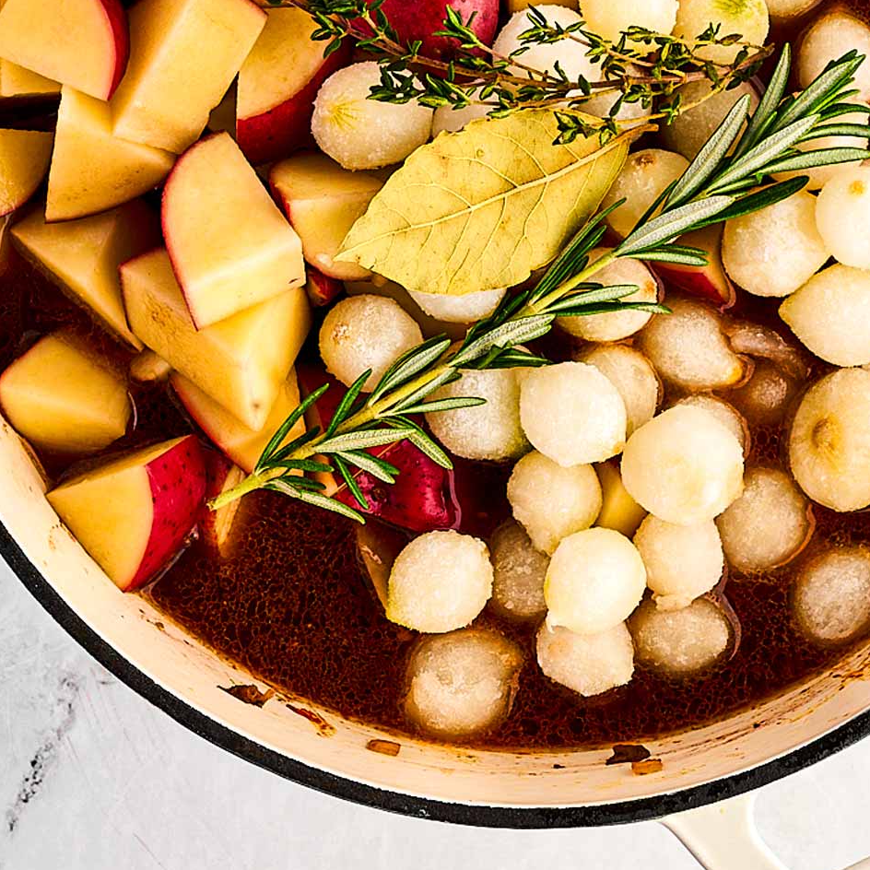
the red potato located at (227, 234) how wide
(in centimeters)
2.6 centimeters.
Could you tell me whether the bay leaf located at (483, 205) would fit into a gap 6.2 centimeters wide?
Yes.
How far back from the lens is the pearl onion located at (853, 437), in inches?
16.7 inches.
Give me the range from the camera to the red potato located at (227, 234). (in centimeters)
41.4 centimeters.
